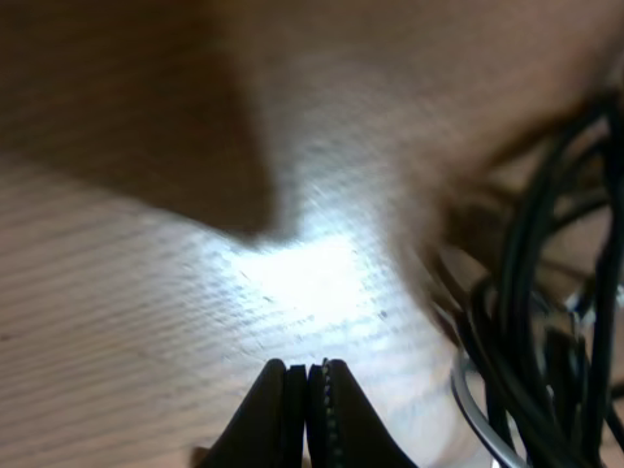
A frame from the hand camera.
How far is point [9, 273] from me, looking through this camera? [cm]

That's 10.6 centimetres.

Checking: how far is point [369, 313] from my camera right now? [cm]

That's 13.5 centimetres.

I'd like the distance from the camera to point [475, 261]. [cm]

It's about 13.3 centimetres away.

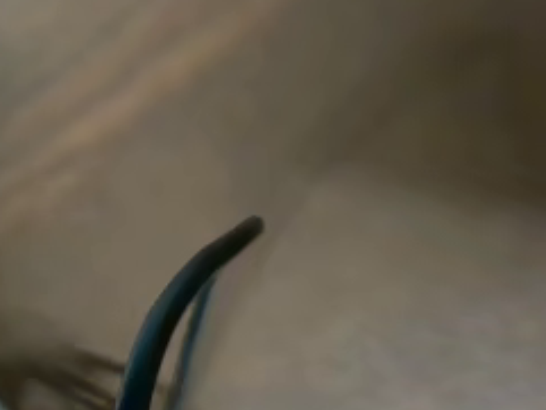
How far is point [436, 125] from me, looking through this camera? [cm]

That's 26.2 centimetres.

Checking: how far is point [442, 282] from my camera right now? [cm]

That's 25.1 centimetres.

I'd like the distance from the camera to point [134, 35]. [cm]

It's about 31.9 centimetres away.

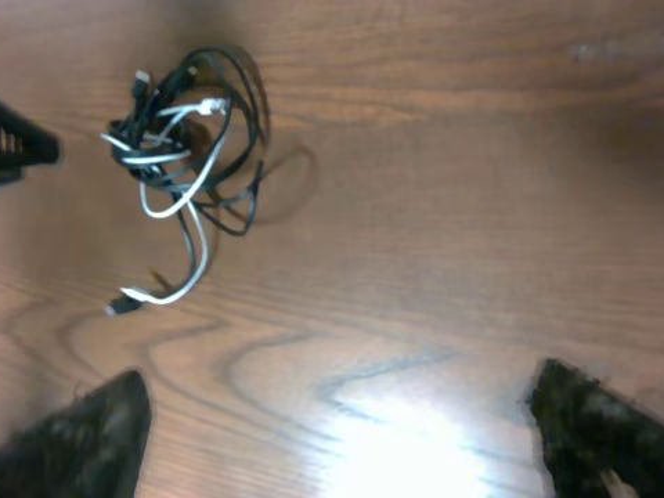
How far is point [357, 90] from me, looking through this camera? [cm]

That's 37.8 centimetres.

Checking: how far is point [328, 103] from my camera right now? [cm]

That's 38.7 centimetres.

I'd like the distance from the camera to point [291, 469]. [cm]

It's about 36.0 centimetres away.

